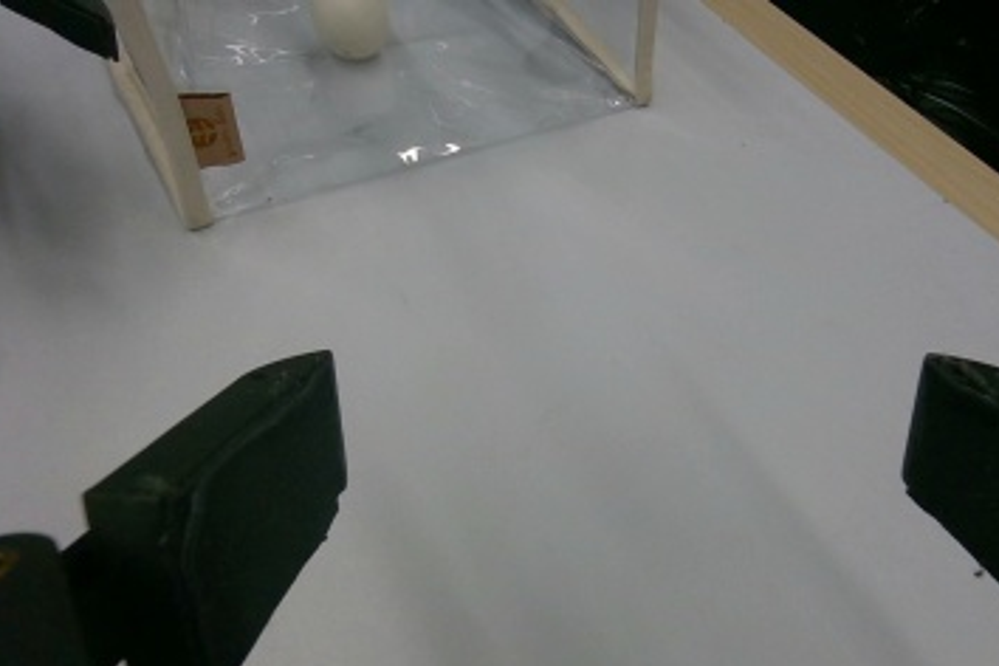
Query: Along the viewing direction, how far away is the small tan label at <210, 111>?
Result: Somewhere near 229 mm.
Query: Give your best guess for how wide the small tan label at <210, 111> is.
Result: 16 mm wide.
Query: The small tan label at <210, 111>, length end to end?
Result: close to 29 mm
